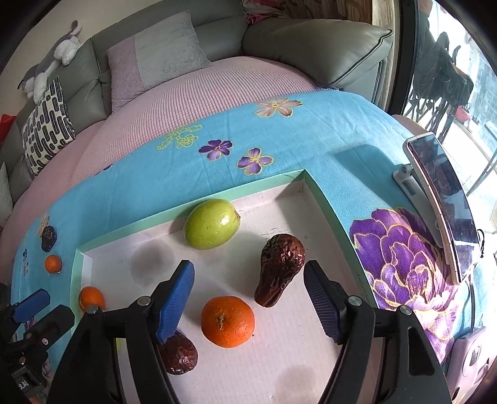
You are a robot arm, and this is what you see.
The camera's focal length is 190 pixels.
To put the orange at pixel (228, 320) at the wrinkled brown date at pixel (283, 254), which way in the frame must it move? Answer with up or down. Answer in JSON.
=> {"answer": "up"}
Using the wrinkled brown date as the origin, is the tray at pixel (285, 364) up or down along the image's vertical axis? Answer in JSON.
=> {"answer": "down"}
